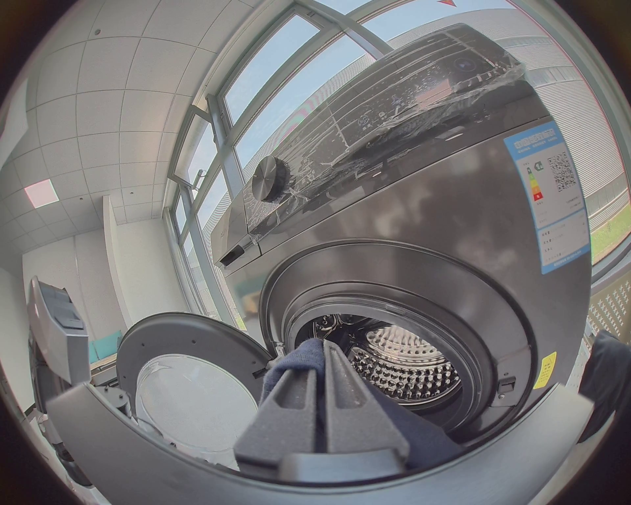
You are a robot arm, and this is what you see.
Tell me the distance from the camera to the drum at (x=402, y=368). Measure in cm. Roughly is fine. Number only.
46
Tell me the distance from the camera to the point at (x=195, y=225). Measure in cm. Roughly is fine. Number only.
237
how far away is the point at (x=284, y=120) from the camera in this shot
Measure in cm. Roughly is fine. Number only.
112
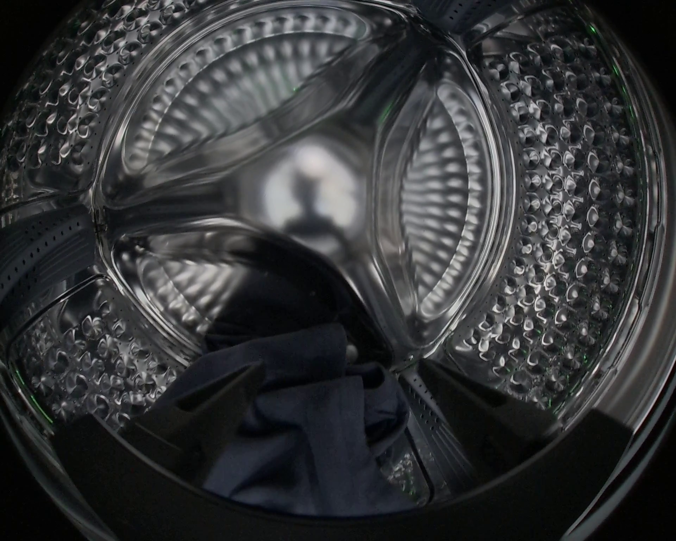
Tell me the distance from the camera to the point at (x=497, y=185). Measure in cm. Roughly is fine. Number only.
17
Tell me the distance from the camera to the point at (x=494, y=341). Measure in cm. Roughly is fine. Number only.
18
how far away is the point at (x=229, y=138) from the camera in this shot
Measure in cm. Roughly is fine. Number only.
11
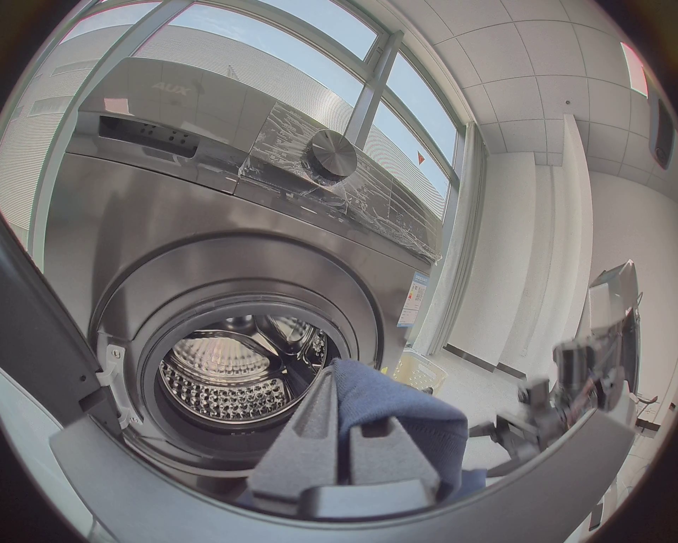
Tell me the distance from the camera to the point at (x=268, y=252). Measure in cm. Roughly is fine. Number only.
19
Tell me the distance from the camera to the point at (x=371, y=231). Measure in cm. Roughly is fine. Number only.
24
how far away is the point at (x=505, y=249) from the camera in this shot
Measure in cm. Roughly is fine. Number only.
169
